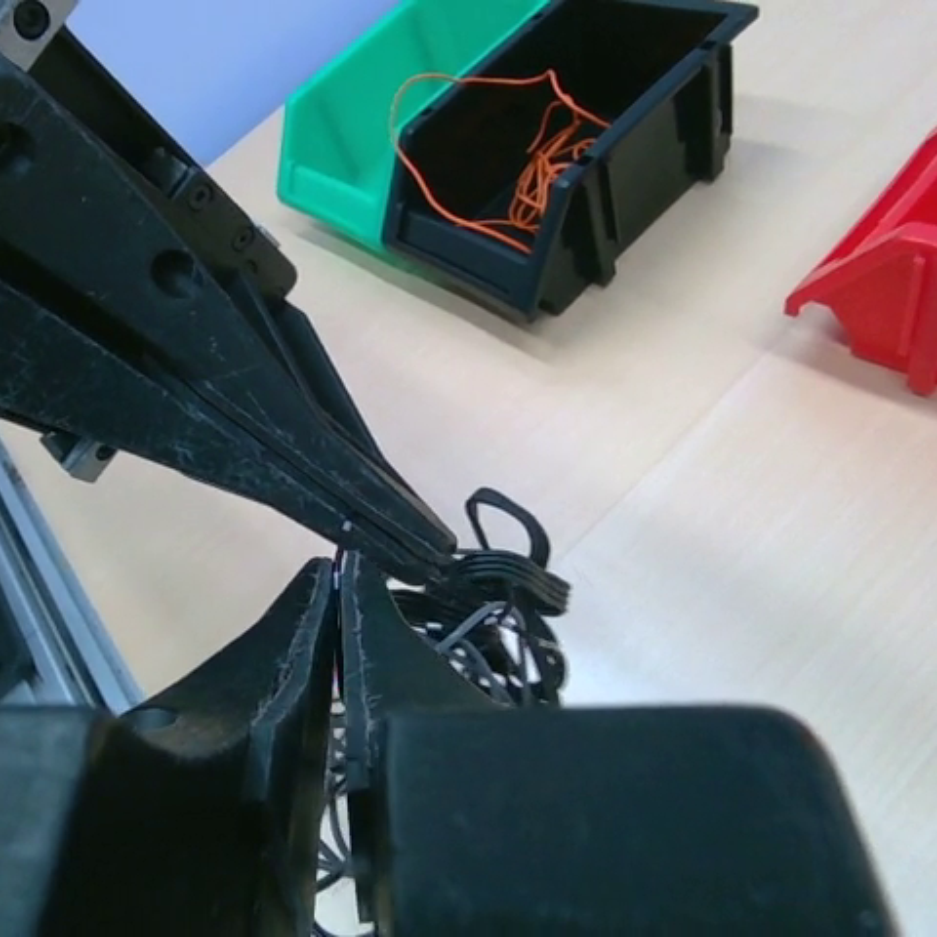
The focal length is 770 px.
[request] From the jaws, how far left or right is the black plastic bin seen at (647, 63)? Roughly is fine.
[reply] right by 16 centimeters
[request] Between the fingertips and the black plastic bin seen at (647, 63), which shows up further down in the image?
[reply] the fingertips
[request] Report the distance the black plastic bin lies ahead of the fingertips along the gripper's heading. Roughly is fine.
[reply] 37 centimeters
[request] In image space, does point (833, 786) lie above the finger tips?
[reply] no
